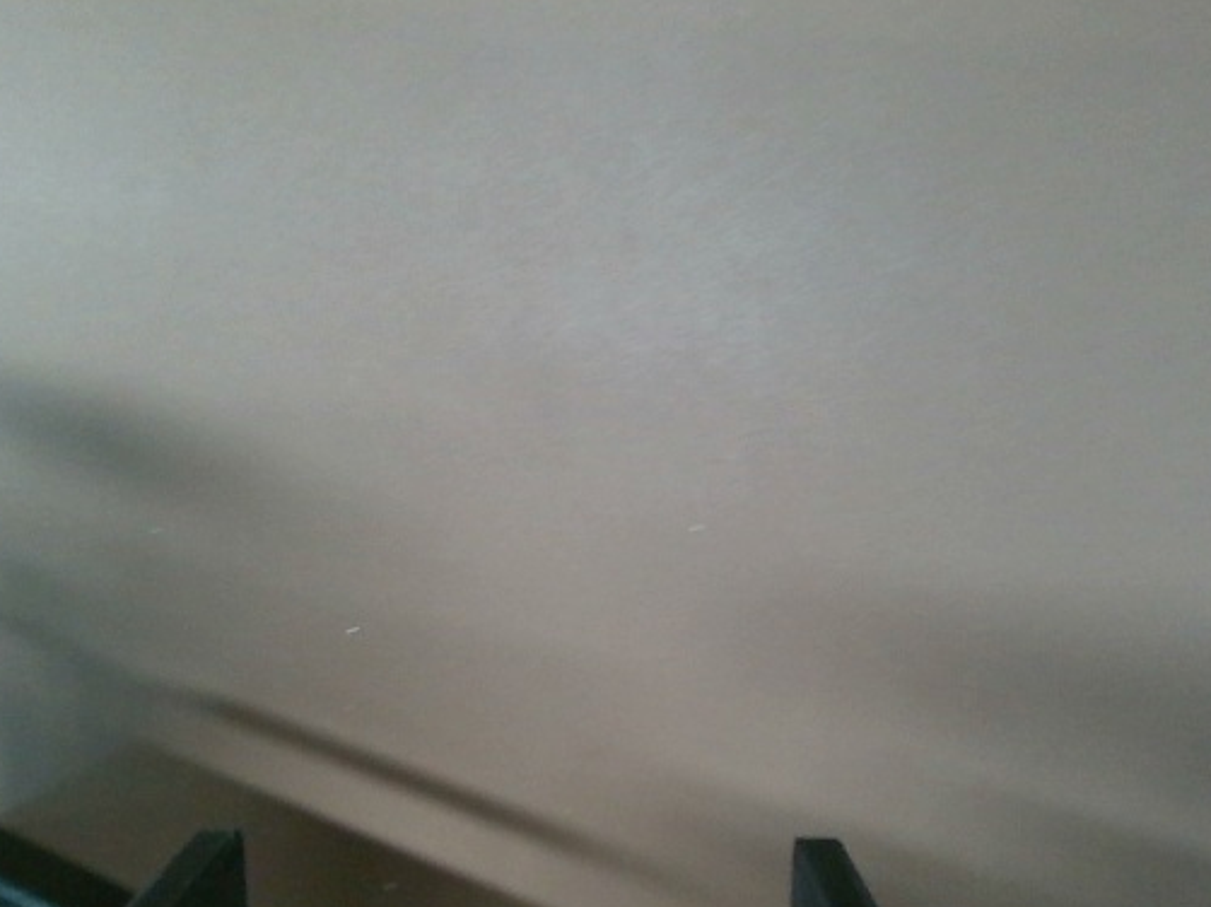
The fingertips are 12.4 cm off the table.
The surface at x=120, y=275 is 0.0 cm above the table.
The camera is 26.9 cm above the table.
